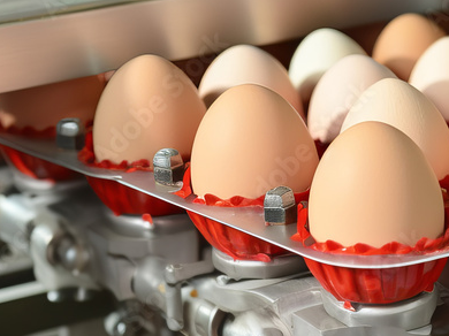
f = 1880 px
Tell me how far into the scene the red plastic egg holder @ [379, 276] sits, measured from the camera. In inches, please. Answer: 25.1
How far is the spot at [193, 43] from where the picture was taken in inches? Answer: 31.3
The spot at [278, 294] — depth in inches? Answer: 26.7
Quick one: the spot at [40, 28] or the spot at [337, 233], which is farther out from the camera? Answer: spot at [40, 28]
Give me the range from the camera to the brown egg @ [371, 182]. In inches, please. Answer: 24.9
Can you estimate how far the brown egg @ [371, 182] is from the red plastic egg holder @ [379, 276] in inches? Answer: 1.3
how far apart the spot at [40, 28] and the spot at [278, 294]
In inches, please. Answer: 5.9
